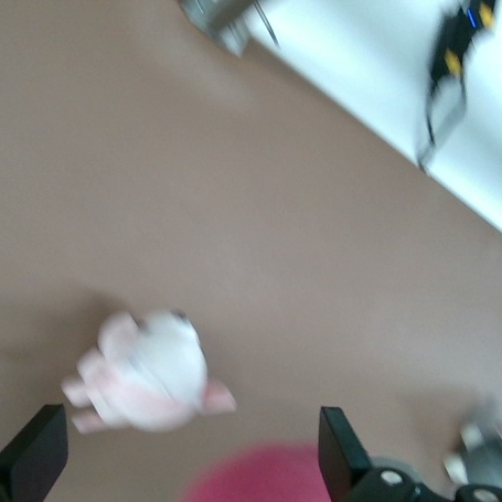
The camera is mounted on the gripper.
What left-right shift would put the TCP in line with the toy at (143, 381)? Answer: left by 0.056 metres
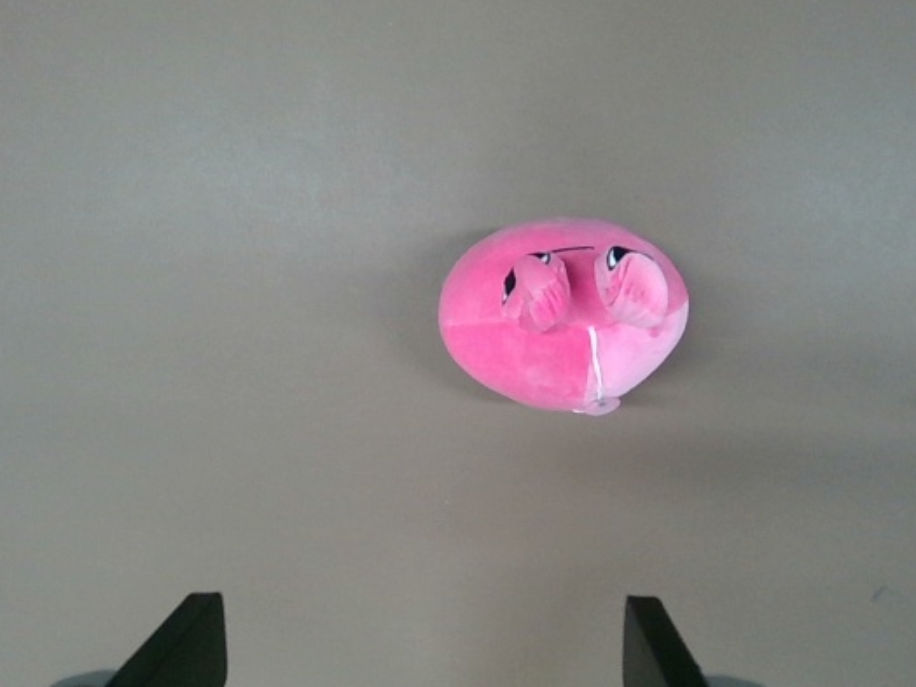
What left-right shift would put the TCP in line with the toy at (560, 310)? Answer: right by 0.070 metres
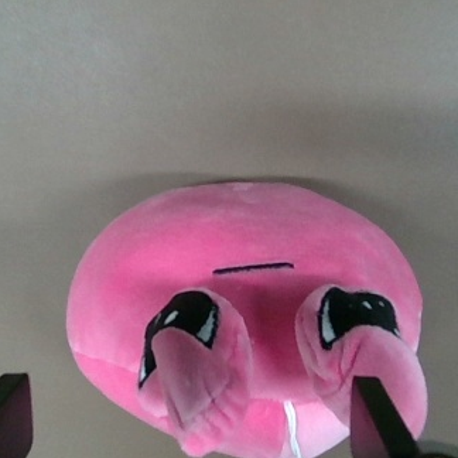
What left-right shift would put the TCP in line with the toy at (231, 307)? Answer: right by 0.013 metres
